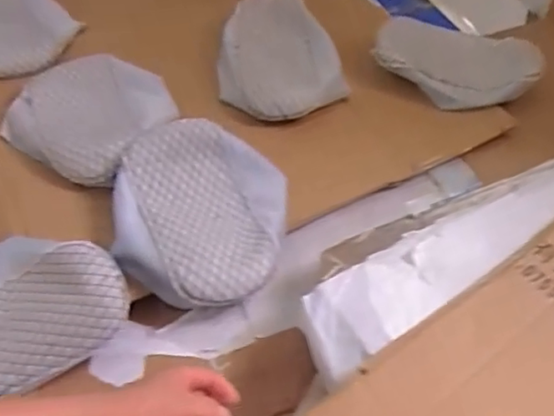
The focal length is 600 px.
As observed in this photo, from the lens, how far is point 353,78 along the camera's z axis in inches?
41.75

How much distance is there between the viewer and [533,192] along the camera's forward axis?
80.8 centimetres

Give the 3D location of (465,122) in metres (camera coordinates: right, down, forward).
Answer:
(0.334, -0.153, 1.034)

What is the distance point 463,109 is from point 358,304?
51.1cm

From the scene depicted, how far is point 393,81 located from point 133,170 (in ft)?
1.585

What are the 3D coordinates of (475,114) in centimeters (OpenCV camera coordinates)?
(35.5, -16.7, 103.6)

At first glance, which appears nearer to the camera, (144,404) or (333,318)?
(144,404)

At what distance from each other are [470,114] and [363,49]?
0.223 m

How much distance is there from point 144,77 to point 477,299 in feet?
2.363

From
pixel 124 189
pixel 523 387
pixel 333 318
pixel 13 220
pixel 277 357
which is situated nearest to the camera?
pixel 523 387

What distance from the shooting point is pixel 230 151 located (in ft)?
3.021

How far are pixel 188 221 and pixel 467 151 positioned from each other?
47.5cm

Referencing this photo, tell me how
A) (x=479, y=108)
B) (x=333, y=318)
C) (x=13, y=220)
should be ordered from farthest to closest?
(x=13, y=220)
(x=479, y=108)
(x=333, y=318)

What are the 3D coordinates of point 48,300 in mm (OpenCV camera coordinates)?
(-275, 113, 777)

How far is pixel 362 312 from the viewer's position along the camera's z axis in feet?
2.295

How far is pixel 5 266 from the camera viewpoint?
2.717ft

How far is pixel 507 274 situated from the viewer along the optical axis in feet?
2.238

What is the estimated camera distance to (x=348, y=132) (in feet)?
3.369

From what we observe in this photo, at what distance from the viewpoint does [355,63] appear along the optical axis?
1057 mm

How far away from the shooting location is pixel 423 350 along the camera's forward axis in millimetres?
628

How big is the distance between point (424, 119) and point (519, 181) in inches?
9.75

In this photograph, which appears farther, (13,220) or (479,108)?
(13,220)
